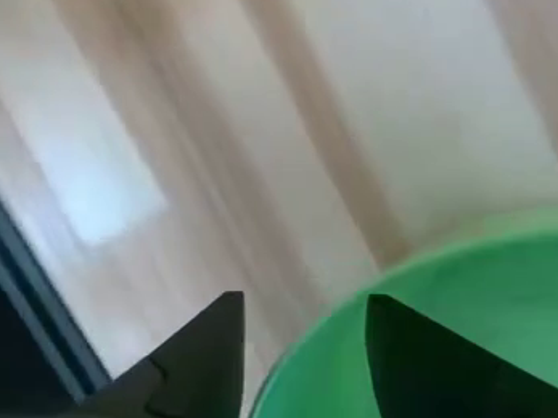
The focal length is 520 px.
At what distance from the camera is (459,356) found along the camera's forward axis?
7.6 cm

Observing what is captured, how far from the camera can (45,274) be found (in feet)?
0.53

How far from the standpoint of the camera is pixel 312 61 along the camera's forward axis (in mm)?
115

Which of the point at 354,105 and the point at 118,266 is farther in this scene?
the point at 118,266

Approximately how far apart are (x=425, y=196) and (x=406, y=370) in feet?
0.15

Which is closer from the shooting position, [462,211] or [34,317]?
[462,211]

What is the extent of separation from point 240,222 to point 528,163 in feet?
0.22

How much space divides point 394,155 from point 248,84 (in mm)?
37

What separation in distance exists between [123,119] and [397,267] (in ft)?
0.26

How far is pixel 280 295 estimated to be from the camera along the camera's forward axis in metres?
0.14

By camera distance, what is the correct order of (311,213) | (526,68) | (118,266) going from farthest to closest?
(118,266) > (311,213) > (526,68)

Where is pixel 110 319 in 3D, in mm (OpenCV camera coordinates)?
(-53, 34, 158)

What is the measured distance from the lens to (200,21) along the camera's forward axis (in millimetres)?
121

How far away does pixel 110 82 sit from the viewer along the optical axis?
0.13m

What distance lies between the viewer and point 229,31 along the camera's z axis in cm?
12.0

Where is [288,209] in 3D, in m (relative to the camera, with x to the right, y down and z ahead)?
(0.002, 0.000, 0.128)

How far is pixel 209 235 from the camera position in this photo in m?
0.14

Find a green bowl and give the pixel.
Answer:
[512, 349]
